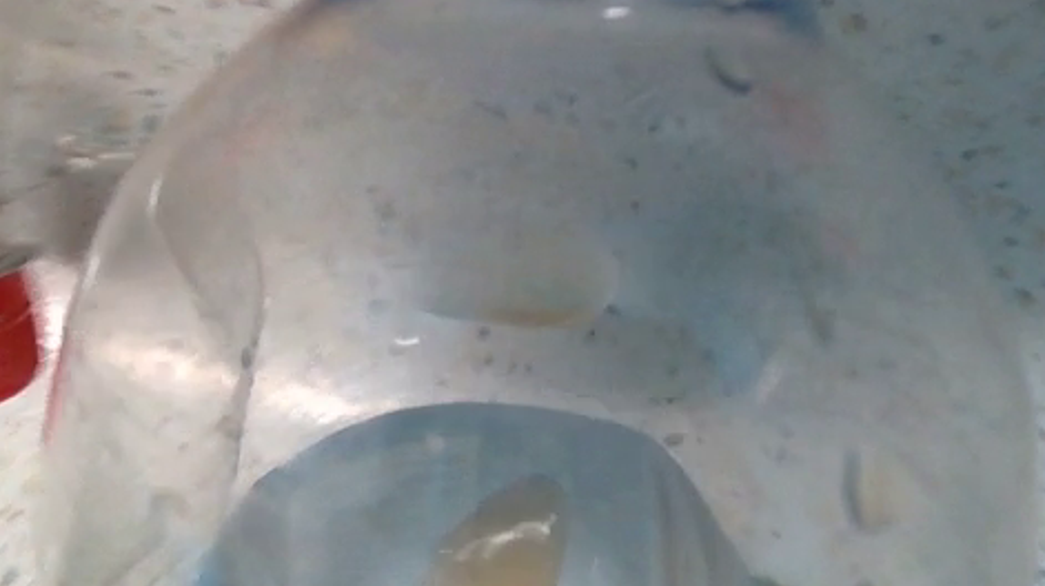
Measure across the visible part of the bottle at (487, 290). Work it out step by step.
Physical size ≈ 14.9 cm
Edge pixels: (80, 290), (992, 290)
Apparent size = 992 − 80 = 912 px
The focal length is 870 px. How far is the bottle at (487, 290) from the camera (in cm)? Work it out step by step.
Distance = focal length × physical size / apparent size = 870 × 14.9 / 912 = 14.2 cm
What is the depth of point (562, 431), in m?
0.143
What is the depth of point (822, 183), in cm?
13.9
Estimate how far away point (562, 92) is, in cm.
14.6
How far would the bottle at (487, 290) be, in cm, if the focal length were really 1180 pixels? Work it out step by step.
Distance = focal length × physical size / apparent size = 1180 × 14.9 / 912 = 19.3 cm
